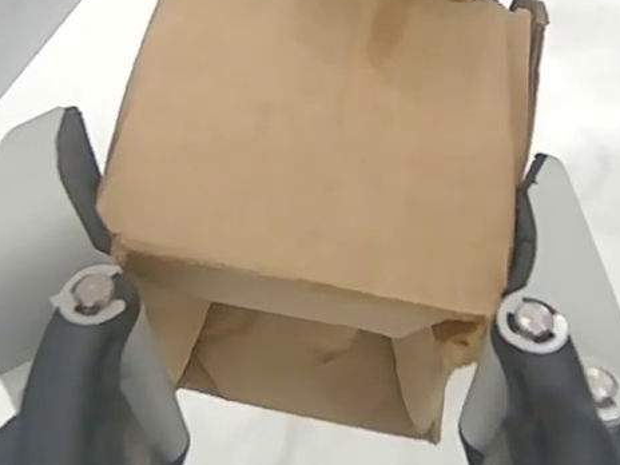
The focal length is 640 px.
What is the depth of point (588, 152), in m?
0.43
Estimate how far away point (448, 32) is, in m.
0.13
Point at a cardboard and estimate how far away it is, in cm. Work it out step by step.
Location: (320, 150)
Edges: (121, 105), (513, 212)
Size in the image = sqrt((513 - 121)**2 + (212 - 105)**2) = 406 px
Real size ~ 7.1 cm
Depth = focal length * real size / size in the image = 640 * 7.1 / 406 = 11.2 cm
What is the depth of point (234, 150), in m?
0.11
